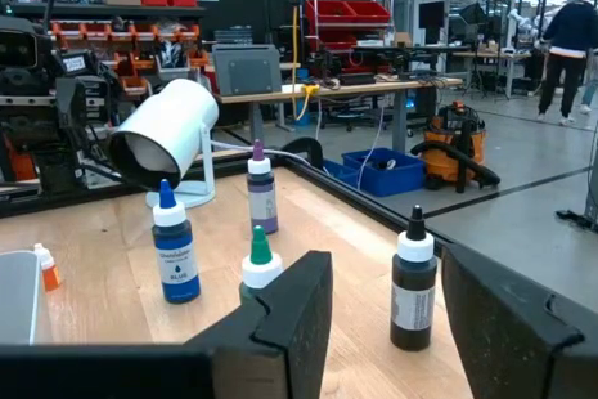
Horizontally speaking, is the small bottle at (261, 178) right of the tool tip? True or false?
false
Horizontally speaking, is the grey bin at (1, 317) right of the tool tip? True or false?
false
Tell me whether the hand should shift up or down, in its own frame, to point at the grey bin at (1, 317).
down
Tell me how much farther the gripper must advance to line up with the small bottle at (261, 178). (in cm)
38.0 cm
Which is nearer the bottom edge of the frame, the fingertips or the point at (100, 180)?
the fingertips
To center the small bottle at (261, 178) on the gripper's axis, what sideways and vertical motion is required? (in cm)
left by 11.6 cm, down by 11.0 cm
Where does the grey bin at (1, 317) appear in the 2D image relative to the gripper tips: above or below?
below
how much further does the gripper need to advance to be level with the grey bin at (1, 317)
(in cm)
17.4 cm
